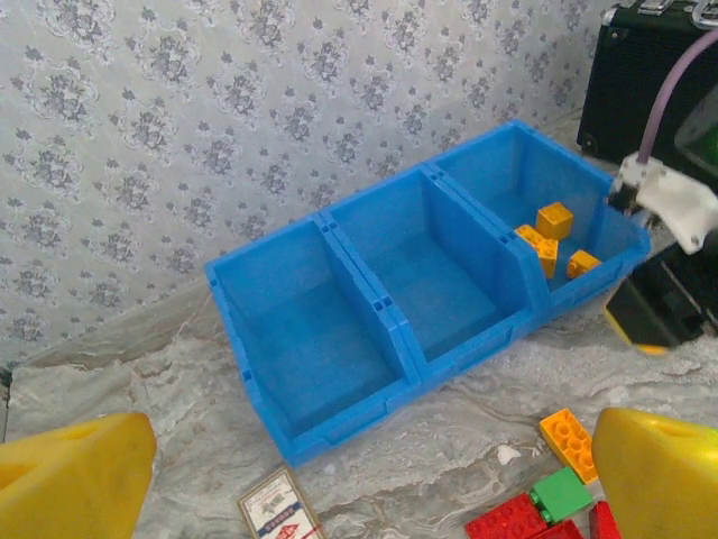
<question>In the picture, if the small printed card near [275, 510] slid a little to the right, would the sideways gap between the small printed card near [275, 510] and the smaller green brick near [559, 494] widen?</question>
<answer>No</answer>
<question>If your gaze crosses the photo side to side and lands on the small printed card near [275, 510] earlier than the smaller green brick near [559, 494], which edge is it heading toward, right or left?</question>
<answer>Right</answer>
